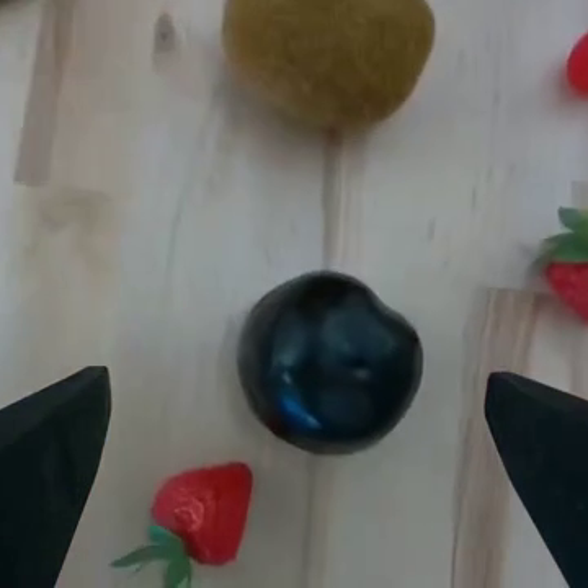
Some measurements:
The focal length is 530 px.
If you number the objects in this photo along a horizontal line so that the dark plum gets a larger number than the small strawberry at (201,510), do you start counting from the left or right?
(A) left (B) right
A
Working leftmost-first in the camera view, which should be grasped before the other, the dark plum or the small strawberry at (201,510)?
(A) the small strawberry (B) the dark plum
A
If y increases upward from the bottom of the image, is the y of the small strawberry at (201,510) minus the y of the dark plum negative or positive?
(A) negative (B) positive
A
